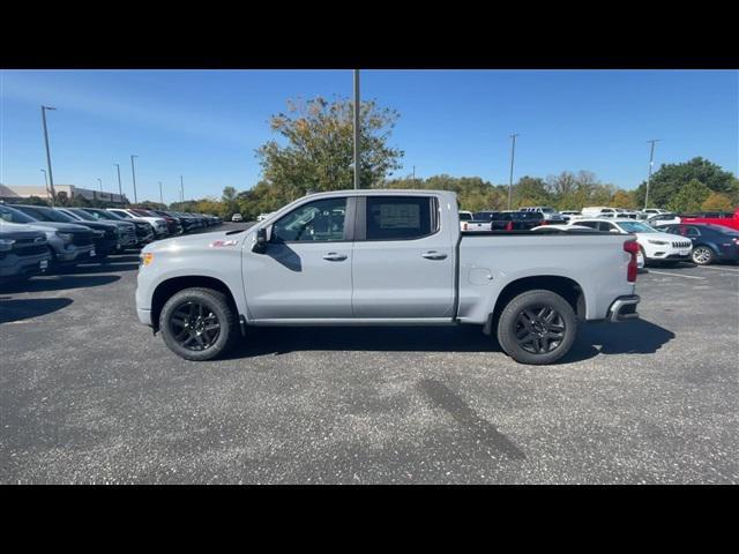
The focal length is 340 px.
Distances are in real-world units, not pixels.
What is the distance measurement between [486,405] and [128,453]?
281 centimetres

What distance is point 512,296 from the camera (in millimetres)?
3938

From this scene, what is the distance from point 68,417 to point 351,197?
10.8 ft

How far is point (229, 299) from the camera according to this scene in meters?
4.00

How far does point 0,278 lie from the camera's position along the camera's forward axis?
6770mm

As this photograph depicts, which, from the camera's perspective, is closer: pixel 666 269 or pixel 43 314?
pixel 43 314

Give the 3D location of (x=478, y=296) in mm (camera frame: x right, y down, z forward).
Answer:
(1212, 212, 3799)

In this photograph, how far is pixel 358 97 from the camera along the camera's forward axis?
10836mm

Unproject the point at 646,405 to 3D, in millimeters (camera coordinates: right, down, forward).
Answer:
(2443, 1137, 3021)

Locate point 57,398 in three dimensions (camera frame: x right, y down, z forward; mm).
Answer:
(-2914, 1137, 3191)

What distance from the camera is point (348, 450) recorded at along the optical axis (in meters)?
2.44

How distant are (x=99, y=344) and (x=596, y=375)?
238 inches

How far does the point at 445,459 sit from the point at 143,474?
1977 mm

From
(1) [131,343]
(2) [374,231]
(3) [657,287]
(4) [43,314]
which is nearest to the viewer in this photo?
(2) [374,231]

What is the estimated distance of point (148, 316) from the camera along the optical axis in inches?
156

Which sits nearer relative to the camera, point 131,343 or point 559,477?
point 559,477

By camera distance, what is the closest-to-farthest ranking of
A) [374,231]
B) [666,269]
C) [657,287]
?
[374,231] → [657,287] → [666,269]

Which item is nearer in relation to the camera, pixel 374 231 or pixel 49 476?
pixel 49 476

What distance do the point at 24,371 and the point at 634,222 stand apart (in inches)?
631

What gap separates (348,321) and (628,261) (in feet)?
10.4

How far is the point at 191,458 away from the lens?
2.35 m

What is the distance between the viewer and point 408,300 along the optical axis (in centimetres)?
380

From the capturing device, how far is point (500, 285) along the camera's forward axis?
376cm
